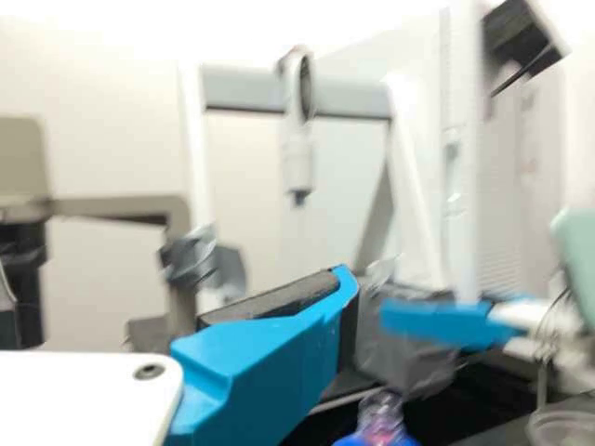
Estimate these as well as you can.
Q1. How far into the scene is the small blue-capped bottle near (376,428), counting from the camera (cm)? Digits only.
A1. 37.6

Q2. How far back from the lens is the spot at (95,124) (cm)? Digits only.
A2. 101.0

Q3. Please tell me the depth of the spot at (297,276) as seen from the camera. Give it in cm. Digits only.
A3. 76.5

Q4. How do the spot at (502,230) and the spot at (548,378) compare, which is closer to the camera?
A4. spot at (502,230)

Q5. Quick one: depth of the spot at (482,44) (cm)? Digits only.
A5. 52.4

